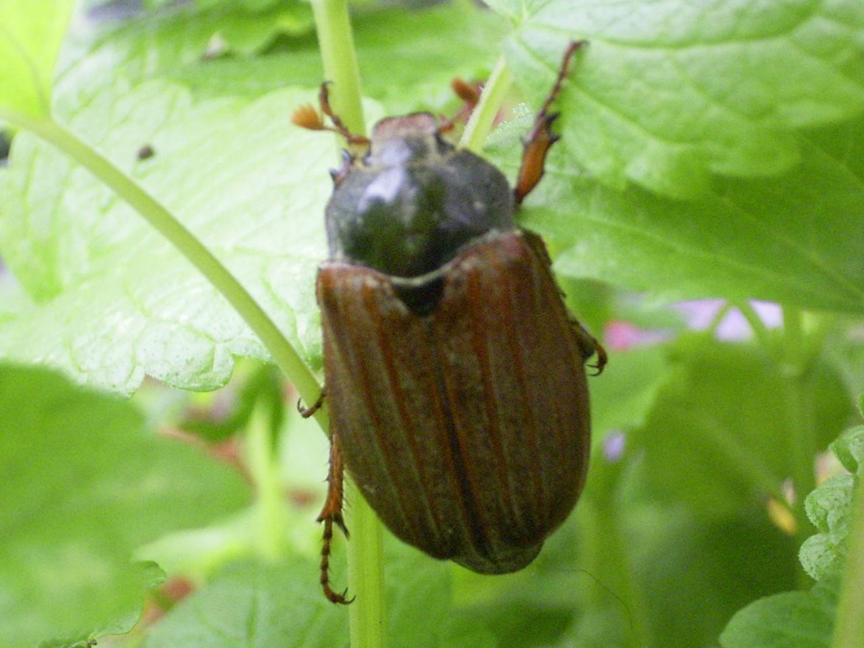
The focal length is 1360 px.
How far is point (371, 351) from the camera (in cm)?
8.3
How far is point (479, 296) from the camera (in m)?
0.083
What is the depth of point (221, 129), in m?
0.103
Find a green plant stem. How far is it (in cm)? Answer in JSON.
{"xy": [184, 249], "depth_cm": 7.9}
